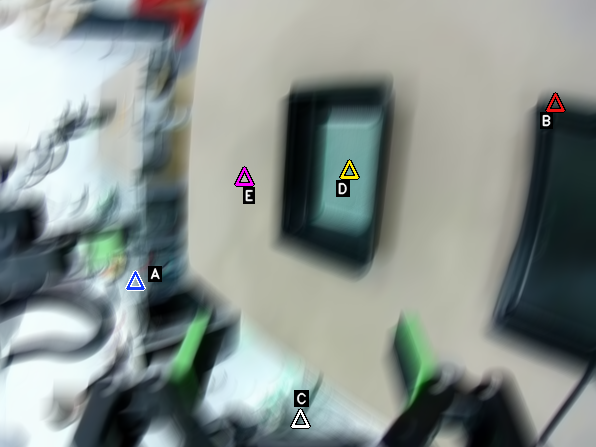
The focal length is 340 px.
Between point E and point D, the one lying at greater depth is point E.
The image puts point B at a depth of 17.4 cm.
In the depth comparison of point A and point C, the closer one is point C.
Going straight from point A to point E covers 136.1 cm.
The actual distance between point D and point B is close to 22.5 cm.
